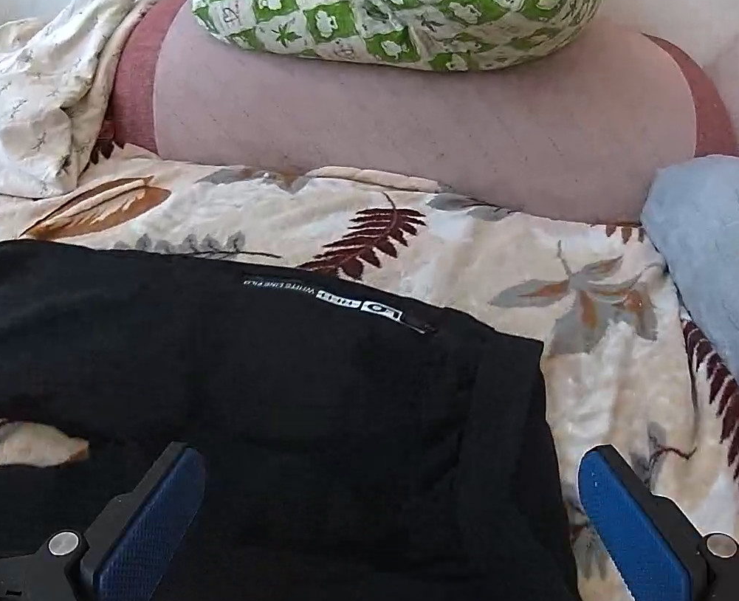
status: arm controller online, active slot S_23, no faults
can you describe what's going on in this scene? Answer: a black garment is spread out on a cream blanket printed with leaves, with two blue gripper fingers reaching in from the bottom. behind it there's a pink padded surface with a green and white patterned bundle at the top. some pale fabric sits off to the left and something light blue and soft is on the right.
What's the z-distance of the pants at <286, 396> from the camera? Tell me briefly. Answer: The pants at <286, 396> lies at roughly 24.3 cm from the camera.
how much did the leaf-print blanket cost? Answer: i can't tell the price of the blanket from a photo.
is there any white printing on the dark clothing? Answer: yes, there's some white lettering near its upper edge.
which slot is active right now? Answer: the active slot is S_23.
